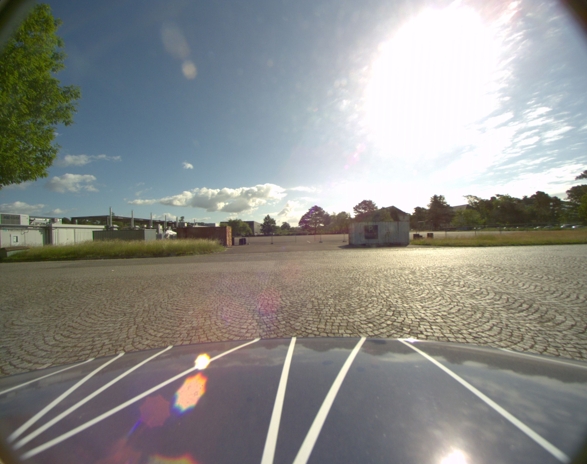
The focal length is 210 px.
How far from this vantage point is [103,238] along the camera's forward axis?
980 inches

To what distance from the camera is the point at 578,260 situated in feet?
31.5

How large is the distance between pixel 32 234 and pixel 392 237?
5307 centimetres

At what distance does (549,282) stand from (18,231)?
54810 millimetres

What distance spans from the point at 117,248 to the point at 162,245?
3.95 metres

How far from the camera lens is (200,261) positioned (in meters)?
13.4

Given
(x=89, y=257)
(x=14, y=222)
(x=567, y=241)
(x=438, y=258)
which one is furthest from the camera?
(x=14, y=222)

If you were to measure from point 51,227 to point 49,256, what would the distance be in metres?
27.4

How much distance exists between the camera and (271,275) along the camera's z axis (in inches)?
327

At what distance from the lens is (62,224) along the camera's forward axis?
119ft

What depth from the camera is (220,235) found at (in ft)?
82.9

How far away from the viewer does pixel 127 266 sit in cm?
1215

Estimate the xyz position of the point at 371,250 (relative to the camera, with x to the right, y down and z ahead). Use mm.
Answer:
(6857, 1422, 18452)

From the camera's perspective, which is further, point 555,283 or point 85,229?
point 85,229

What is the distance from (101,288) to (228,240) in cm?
1873

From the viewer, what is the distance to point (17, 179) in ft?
21.8

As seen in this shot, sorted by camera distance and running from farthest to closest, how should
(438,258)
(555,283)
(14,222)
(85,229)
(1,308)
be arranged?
1. (85,229)
2. (14,222)
3. (438,258)
4. (555,283)
5. (1,308)

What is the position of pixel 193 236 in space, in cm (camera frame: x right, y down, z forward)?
(-1228, 24, 2512)

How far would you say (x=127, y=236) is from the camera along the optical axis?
25.0m

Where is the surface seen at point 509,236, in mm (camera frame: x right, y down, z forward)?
(22320, 194, 21378)

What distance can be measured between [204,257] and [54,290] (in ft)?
31.1

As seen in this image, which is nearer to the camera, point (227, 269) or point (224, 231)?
point (227, 269)

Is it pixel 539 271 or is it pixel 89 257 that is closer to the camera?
pixel 539 271
